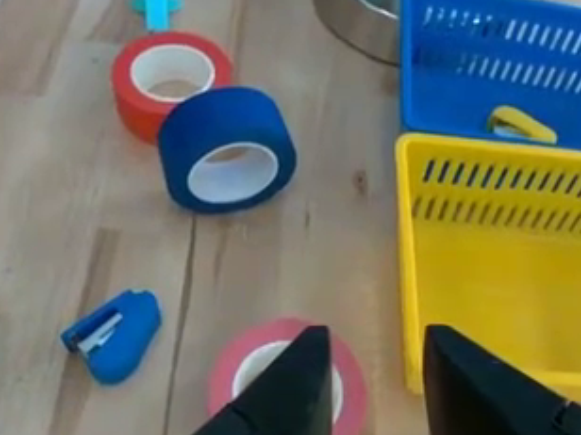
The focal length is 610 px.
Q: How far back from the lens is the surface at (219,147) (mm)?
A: 269 millimetres
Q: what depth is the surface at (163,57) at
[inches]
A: 13.3 inches
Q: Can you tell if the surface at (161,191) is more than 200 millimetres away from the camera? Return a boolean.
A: true
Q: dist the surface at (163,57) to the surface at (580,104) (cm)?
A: 25.2 centimetres
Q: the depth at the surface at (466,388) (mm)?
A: 85 millimetres
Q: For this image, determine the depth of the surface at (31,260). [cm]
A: 28.5 centimetres
